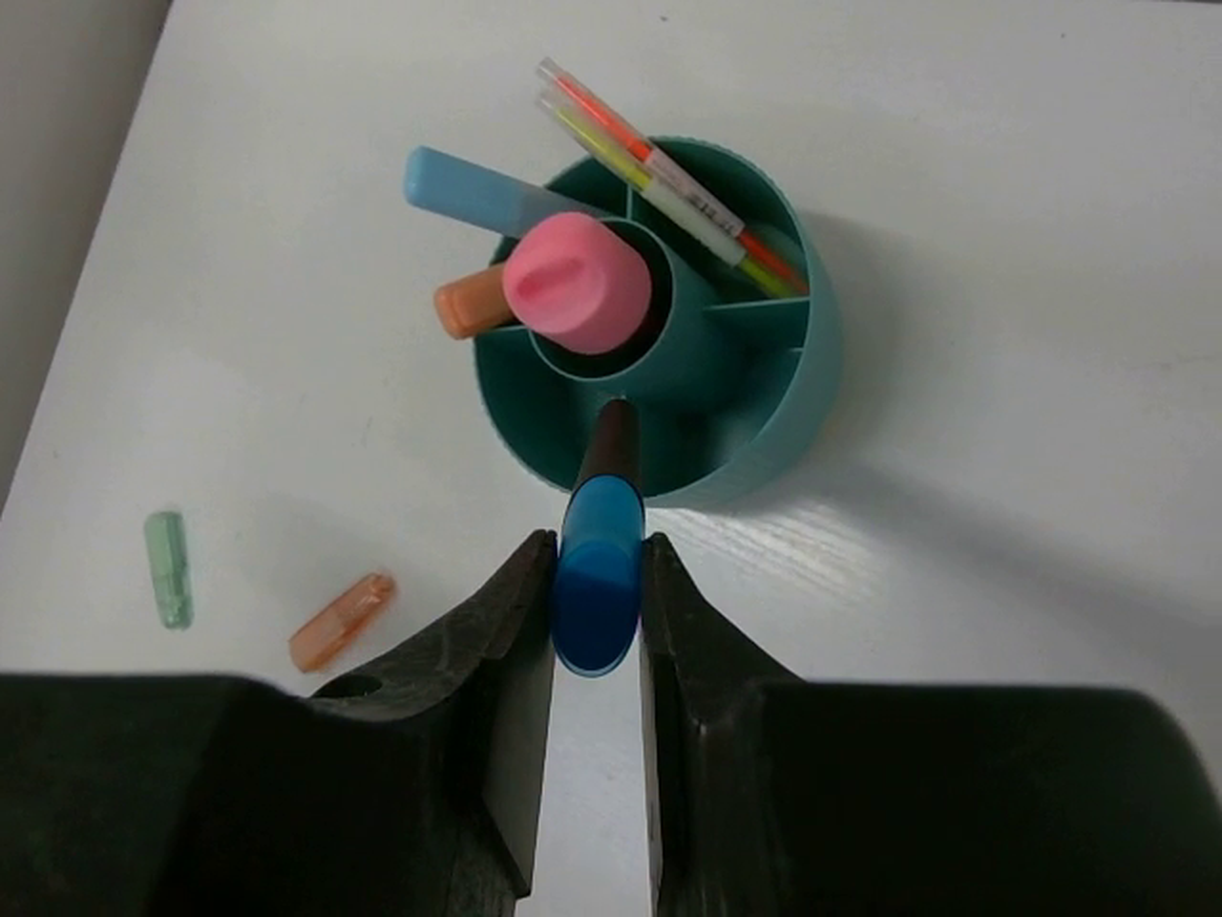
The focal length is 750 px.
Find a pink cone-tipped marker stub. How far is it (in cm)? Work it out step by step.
Location: (579, 287)
Opposite edges: (521, 239), (634, 331)
Size in pixels = √((634 − 521)² + (331 − 239)²) = 146 px
Real size ≈ 4.8 cm
Depth = focal length × real size / size in pixels = 750 × 4.8 / 146 = 24.7 cm
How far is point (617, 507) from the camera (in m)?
0.14
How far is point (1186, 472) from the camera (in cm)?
29.1
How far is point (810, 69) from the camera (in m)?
0.38
